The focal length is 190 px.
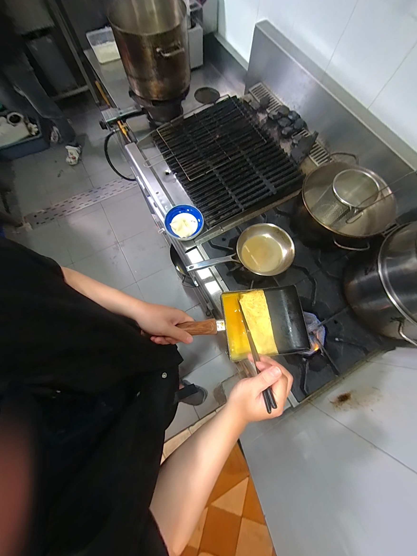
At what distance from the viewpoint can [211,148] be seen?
862 mm

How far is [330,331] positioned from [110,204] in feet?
6.900

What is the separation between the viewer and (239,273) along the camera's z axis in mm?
703

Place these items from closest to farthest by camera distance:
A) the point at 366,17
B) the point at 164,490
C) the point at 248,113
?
the point at 164,490
the point at 366,17
the point at 248,113

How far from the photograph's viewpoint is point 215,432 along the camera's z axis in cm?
32.6

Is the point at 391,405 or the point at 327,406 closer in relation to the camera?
the point at 391,405

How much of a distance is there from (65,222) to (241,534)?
108.02 inches

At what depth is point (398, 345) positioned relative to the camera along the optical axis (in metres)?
0.633

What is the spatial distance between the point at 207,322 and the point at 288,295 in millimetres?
215

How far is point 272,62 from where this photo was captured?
1.118m

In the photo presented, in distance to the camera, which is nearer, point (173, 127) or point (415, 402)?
point (415, 402)

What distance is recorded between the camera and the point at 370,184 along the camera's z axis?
0.604 m

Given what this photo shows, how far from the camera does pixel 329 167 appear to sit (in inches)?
26.22

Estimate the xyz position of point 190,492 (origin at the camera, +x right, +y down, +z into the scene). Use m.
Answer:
(-0.030, 0.349, 0.307)

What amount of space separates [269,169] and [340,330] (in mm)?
701

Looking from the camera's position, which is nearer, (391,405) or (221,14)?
(391,405)

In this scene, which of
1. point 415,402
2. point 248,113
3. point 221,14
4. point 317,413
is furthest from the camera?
point 221,14

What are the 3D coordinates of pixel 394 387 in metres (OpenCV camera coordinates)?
(0.473, 0.278, 0.478)

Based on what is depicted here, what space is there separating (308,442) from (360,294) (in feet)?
1.523

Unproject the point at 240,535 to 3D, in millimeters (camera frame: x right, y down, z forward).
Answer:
(195, 1571, 1151)

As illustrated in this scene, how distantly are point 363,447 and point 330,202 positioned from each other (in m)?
0.715

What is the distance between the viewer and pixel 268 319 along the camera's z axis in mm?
443

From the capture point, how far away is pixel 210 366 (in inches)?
56.25
